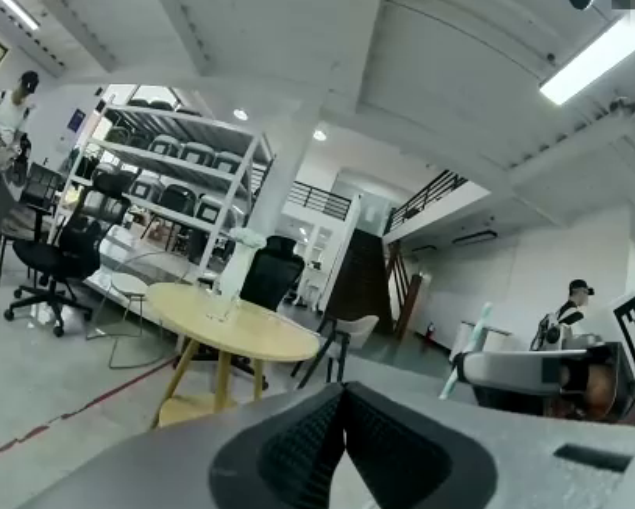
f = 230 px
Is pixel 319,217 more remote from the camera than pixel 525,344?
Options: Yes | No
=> Yes
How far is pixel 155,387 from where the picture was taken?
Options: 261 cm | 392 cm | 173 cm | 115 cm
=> 115 cm
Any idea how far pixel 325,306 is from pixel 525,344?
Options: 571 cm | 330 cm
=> 330 cm
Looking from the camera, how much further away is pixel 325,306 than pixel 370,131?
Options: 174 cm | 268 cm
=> 174 cm
